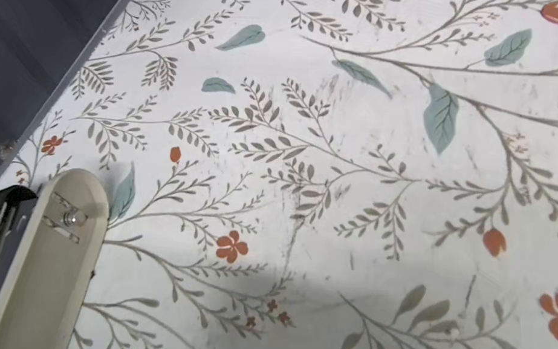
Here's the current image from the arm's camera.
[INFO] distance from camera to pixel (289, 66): 9 in.
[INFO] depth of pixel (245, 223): 7 in.
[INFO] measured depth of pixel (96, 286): 7 in.
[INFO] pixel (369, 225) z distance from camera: 7 in.
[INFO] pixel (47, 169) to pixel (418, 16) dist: 9 in.
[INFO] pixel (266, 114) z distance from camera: 9 in.
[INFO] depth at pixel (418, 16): 9 in.
